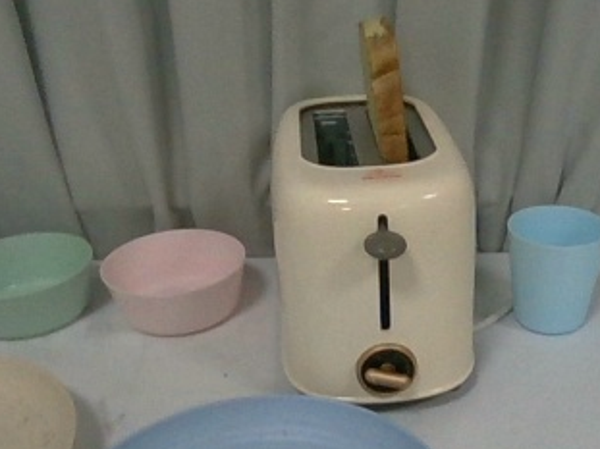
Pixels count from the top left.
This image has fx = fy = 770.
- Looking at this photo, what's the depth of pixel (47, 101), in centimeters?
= 68.3
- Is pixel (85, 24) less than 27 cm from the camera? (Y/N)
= N
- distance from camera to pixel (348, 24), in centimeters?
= 61.6
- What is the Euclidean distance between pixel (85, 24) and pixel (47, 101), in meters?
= 0.083
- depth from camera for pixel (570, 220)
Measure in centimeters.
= 60.5
